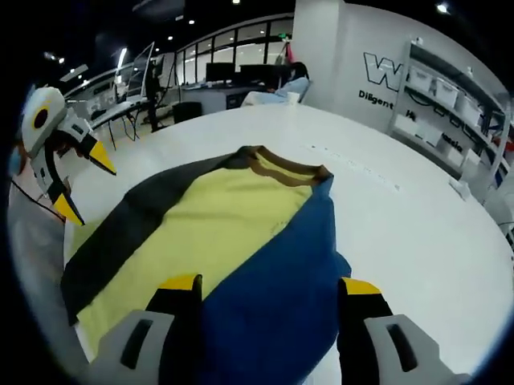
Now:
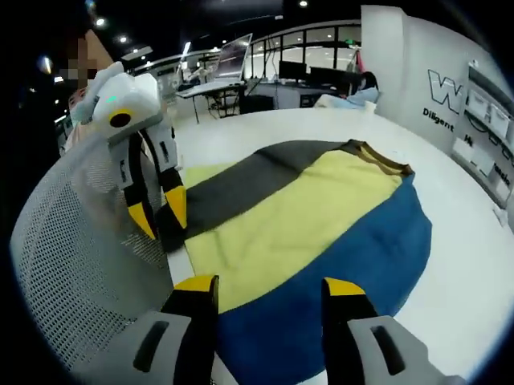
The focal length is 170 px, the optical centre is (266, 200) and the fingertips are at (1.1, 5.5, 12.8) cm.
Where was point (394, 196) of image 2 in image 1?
[294, 221]
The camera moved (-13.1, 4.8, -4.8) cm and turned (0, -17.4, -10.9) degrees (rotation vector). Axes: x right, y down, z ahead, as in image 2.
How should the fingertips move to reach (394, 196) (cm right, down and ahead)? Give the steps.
In image 1: (294, 221)
Lens distortion: too large to triangulate
Estimated depth ≈ 22.8 cm
Right of the camera ≈ 21.7 cm
Down from the camera ≈ -0.8 cm
From the fingertips = (right, down, depth) − fingertips = (21.7, -0.8, 22.8) − (1.1, 5.5, 12.8) = (20.6, -6.3, 10.0) cm
Between the fingers? no
